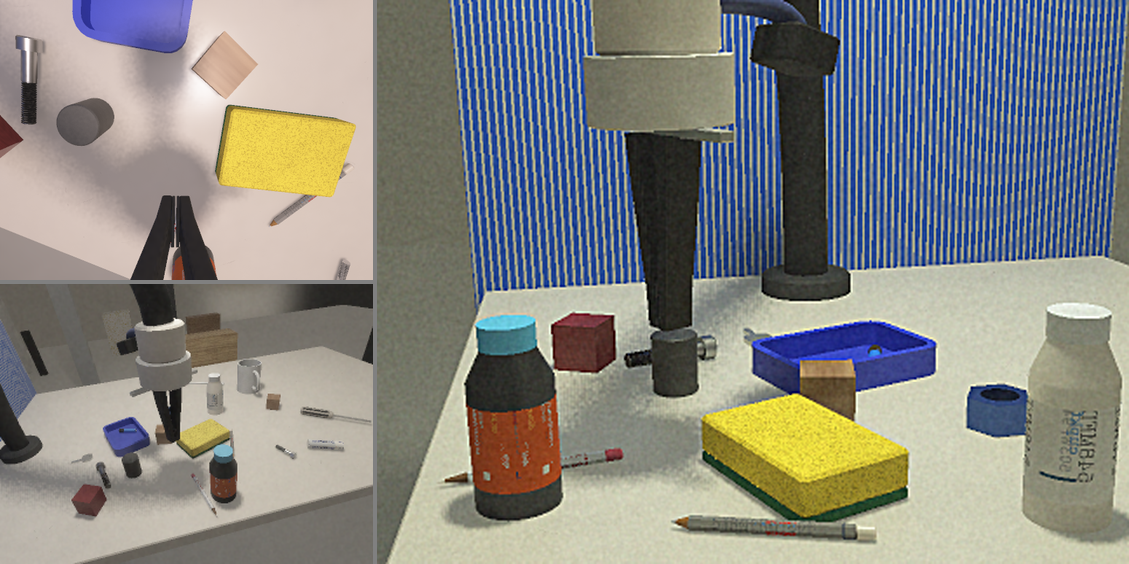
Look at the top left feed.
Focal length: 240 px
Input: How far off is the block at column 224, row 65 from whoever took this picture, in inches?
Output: About 7.0 in from the camera.
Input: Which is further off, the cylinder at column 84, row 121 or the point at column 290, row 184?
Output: My answer is the point at column 290, row 184.
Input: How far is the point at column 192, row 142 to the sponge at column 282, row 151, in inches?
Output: I'd say 3.2 in.
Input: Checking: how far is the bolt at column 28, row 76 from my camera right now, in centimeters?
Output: Maybe 19.8 cm.
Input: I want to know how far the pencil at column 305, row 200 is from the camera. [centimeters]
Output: About 24.3 cm from the camera.
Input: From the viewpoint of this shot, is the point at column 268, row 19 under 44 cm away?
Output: yep
